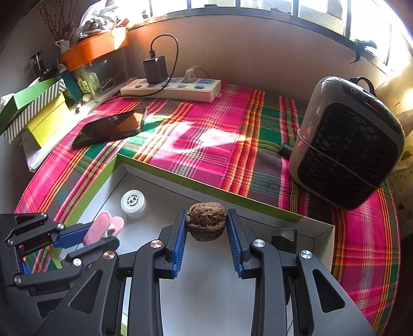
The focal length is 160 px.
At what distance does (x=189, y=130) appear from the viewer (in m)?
0.23

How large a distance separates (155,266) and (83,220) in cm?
12.9

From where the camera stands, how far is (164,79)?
1.060 ft

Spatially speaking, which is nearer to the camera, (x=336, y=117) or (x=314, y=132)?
(x=336, y=117)

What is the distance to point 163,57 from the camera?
0.938 feet

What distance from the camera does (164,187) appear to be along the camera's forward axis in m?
0.17

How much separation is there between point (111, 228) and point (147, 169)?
71 millimetres

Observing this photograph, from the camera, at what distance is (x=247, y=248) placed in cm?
7.3

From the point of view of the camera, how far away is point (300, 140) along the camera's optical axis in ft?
0.46

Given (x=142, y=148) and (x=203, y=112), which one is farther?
(x=203, y=112)

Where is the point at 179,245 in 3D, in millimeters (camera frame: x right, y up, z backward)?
(-14, -39, -81)

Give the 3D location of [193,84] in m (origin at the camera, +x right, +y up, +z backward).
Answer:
(-0.026, 0.187, -0.298)

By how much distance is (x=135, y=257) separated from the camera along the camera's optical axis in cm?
6.6

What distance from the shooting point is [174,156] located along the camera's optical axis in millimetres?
204

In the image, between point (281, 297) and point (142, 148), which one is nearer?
point (281, 297)

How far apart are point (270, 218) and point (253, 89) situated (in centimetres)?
32.7

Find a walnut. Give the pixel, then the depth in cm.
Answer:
[205,221], 10.2 cm

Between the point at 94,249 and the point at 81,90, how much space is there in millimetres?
606
